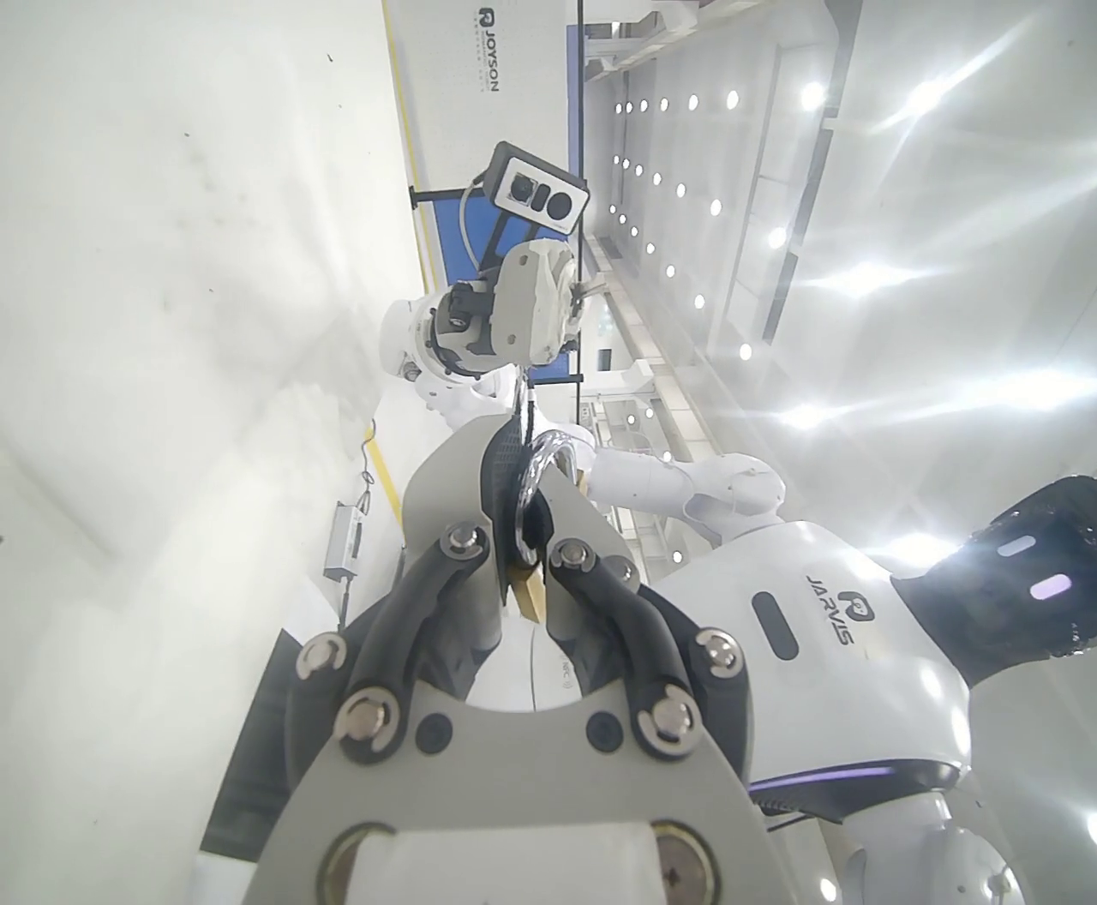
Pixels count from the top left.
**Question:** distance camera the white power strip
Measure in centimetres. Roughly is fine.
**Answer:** 152 centimeters

